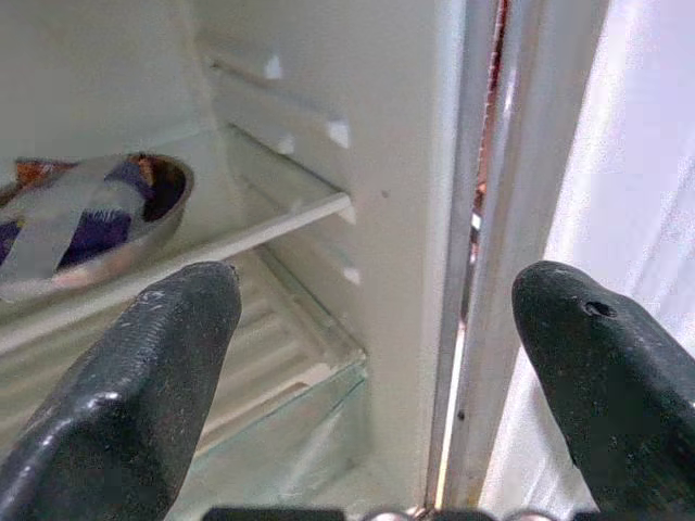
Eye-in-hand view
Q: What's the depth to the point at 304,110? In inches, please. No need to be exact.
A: It's 13 in away.
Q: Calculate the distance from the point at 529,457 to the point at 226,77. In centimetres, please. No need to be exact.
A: I'd say 41 cm.
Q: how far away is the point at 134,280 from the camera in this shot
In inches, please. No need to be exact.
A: Around 11 in.
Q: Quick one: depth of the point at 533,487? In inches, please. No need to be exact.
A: I'd estimate 12 in.
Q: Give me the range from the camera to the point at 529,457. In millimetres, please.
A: 306 mm from the camera.
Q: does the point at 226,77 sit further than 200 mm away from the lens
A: Yes
